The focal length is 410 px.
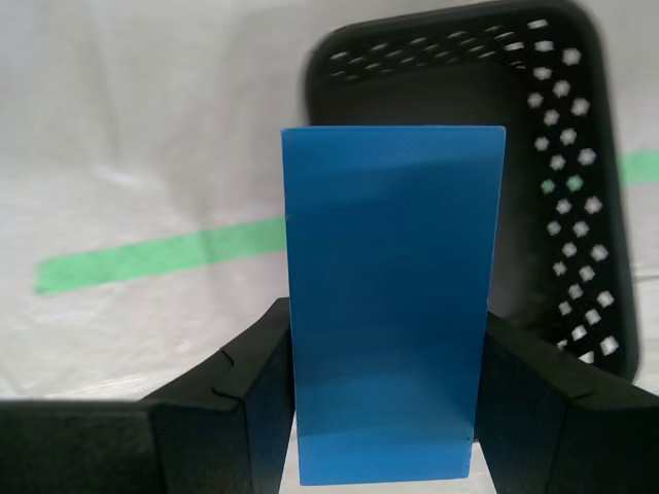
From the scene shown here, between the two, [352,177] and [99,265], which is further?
[99,265]

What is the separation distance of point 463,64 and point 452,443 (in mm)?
202

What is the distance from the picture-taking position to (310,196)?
0.075m

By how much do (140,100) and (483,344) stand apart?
0.212m

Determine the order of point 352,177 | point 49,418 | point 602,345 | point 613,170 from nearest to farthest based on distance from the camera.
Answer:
point 49,418, point 352,177, point 613,170, point 602,345

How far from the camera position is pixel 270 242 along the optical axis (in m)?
0.225

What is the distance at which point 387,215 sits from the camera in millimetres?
76

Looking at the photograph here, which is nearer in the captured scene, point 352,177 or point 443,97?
point 352,177

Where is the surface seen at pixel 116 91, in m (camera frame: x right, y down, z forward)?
(-0.117, -0.085, 0.212)

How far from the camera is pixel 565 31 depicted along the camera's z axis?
0.595ft

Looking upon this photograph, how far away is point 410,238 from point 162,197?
0.180 meters

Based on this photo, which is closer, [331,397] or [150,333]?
[331,397]

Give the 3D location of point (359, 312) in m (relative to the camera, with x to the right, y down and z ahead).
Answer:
(0.004, 0.012, 0.083)

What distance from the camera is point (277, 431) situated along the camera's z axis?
7.7 centimetres

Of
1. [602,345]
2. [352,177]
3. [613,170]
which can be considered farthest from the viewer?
[602,345]

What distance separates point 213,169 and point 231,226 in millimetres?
33

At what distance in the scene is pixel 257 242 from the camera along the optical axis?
0.737 feet

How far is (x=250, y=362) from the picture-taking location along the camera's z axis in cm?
6.9

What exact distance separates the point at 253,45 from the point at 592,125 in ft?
0.570

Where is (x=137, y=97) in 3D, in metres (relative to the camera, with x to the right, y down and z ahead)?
(-0.107, -0.082, 0.213)

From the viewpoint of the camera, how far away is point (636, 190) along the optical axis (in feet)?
0.806

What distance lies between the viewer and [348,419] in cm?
9.0

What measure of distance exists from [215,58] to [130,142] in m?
0.064
